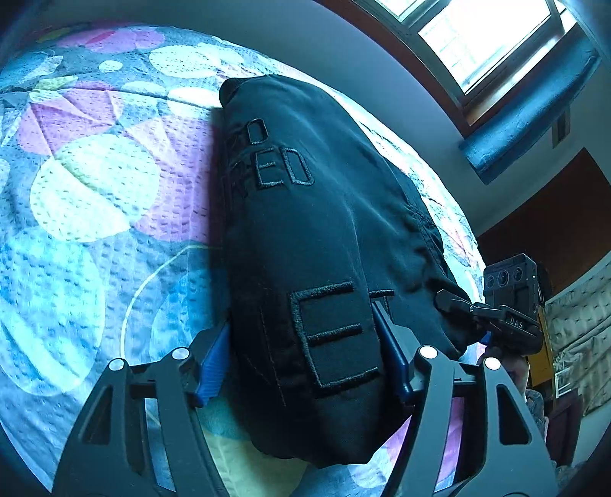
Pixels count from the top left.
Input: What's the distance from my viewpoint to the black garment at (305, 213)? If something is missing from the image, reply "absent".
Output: Looking through the camera, the black garment at (305, 213) is about 9.8 cm away.
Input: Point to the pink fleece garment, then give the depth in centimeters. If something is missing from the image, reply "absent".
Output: absent
